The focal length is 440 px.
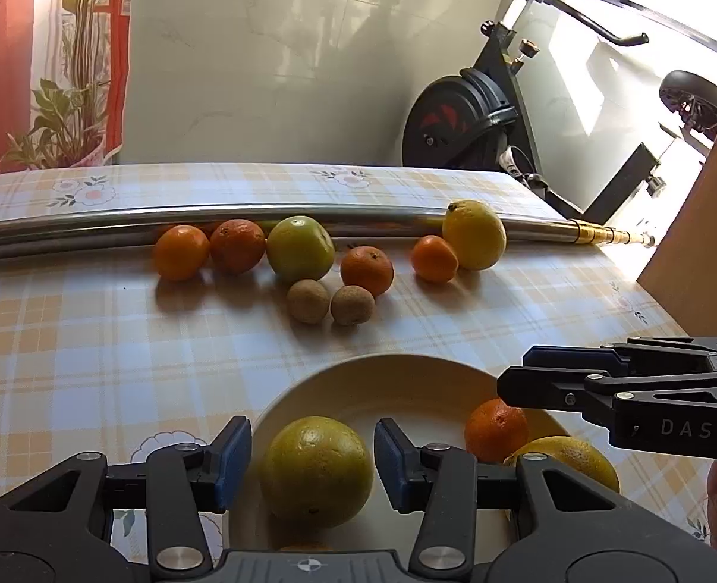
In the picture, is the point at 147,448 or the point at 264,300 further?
the point at 264,300

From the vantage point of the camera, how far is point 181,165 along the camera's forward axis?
42.3cm

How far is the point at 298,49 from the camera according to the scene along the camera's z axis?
127.1 centimetres

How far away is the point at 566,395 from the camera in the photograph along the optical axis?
6.82 inches

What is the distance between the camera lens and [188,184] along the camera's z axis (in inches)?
15.35

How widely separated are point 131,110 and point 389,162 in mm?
977

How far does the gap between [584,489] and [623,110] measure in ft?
4.39

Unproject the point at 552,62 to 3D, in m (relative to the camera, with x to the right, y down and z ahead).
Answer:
(0.652, -0.756, 1.228)

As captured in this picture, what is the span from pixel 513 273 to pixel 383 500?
28.2cm

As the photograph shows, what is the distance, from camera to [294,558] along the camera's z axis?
0.06 metres

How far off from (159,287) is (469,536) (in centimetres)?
25.7

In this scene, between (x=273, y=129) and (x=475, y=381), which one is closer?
(x=475, y=381)

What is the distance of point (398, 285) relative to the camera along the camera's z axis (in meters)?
0.34

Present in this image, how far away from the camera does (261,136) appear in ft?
4.65

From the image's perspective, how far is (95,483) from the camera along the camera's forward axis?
0.07 metres

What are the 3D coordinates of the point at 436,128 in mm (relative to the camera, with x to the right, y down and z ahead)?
(255, -519, 1346)

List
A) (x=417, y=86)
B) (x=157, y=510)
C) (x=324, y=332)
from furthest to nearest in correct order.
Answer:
1. (x=417, y=86)
2. (x=324, y=332)
3. (x=157, y=510)
